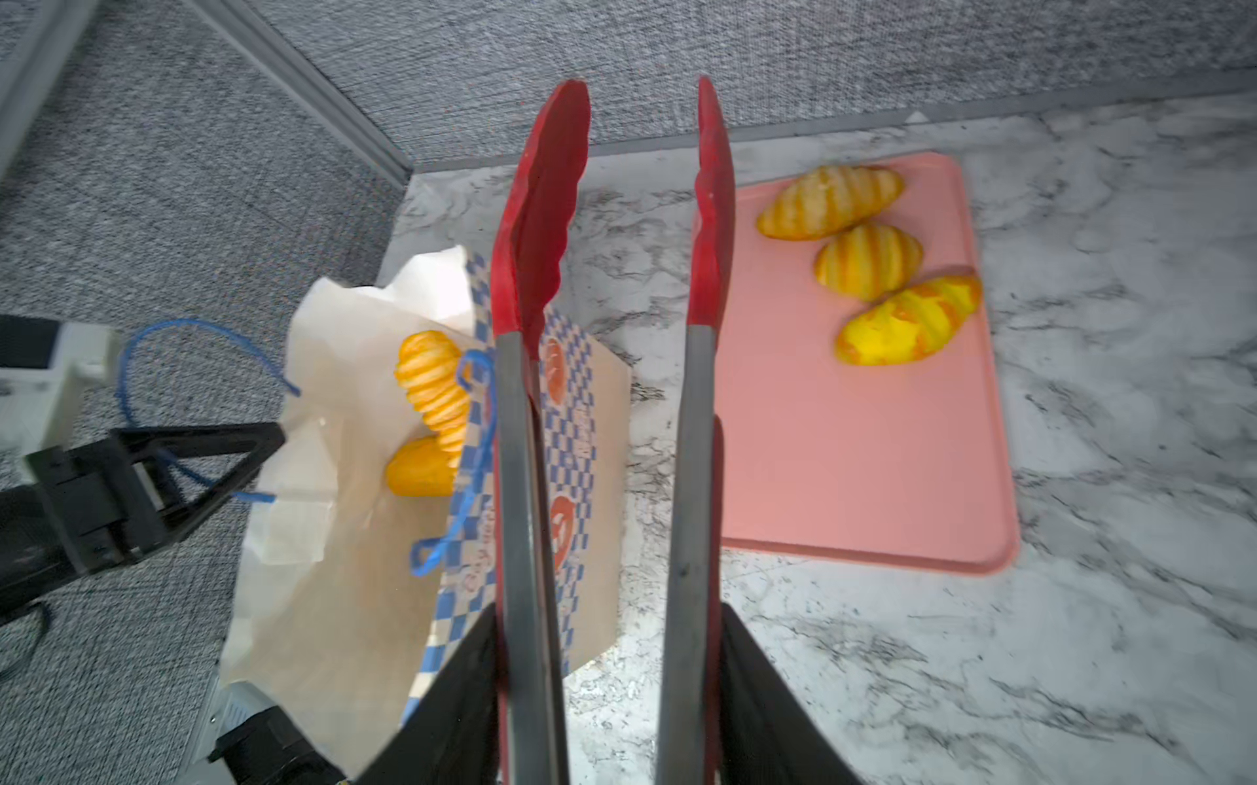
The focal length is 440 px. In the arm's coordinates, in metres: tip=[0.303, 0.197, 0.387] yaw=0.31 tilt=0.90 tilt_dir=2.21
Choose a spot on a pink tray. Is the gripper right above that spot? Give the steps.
Pink tray: pixel (866, 456)
Where the gripper would land: (605, 628)
Error right in the picture ≈ 0.113 m
Error up in the picture ≈ 0.094 m
Picture right, in the arm's axes = (cos(yaw), sin(yaw)) = (cos(0.31), sin(0.31)) = (0.952, 0.305)
Picture up, in the arm's axes = (-sin(yaw), cos(yaw)) = (-0.305, 0.952)
Move = error right × picture right + error up × picture up = 0.113 × (0.952, 0.305) + 0.094 × (-0.305, 0.952) = (0.079, 0.124) m
Goal = tip + move = (0.303, 0.197) + (0.079, 0.124) = (0.382, 0.321) m
Length of the move = √(0.079² + 0.124²) = 0.147 m
Lined up (within 0.02 m)? 0.147 ≥ 0.02, so no
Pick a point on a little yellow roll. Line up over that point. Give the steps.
Little yellow roll: pixel (905, 328)
Where the gripper would land: (605, 628)
Error right in the picture ≈ 0.156 m
Error up in the picture ≈ 0.189 m
Picture right, in the arm's axes = (cos(yaw), sin(yaw)) = (cos(0.31), sin(0.31)) = (0.952, 0.305)
Picture up, in the arm's axes = (-sin(yaw), cos(yaw)) = (-0.305, 0.952)
Move = error right × picture right + error up × picture up = 0.156 × (0.952, 0.305) + 0.189 × (-0.305, 0.952) = (0.091, 0.228) m
Goal = tip + move = (0.303, 0.197) + (0.091, 0.228) = (0.394, 0.425) m
Length of the move = √(0.091² + 0.228²) = 0.245 m
Lined up to begin with (within 0.02 m)? 0.245 ≥ 0.02, so no
